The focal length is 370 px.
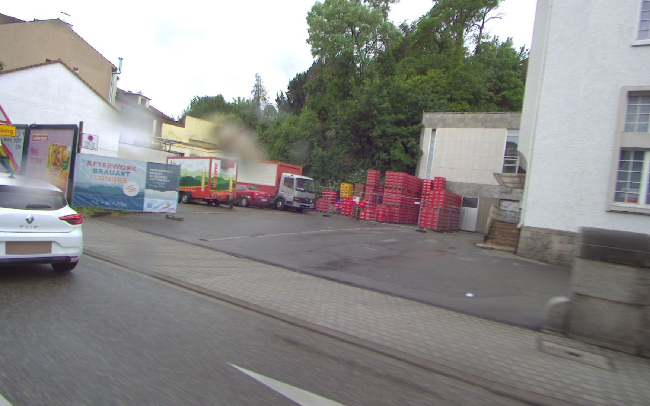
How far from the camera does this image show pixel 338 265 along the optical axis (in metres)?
8.91

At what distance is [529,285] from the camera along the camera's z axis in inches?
350

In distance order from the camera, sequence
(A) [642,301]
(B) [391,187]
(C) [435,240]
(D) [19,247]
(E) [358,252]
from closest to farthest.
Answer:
(D) [19,247], (A) [642,301], (E) [358,252], (C) [435,240], (B) [391,187]

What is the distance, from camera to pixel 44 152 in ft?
45.4

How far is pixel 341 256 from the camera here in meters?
10.2

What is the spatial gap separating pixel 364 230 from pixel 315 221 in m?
2.73

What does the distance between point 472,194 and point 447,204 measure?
694cm

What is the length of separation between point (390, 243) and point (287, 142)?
3249 centimetres

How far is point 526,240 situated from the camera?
14.6 metres

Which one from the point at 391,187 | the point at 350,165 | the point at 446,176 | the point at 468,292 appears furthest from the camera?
the point at 350,165

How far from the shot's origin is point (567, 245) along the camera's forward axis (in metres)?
13.1

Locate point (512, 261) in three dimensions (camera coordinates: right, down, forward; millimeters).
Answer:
(6734, 2008, 13209)

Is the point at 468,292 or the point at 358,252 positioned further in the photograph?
the point at 358,252

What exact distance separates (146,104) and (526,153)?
59842mm

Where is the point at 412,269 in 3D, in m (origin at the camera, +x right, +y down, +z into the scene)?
(2.22, 1.63, 9.26)

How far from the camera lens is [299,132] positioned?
1612 inches

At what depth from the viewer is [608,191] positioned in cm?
1268

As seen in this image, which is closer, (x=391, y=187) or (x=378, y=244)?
(x=378, y=244)

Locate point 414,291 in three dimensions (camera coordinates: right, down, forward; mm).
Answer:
(1780, 1682, 7258)

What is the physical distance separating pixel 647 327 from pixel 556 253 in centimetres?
915

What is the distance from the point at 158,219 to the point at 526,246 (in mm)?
14187

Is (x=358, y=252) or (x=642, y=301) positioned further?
(x=358, y=252)

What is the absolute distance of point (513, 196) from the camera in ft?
109
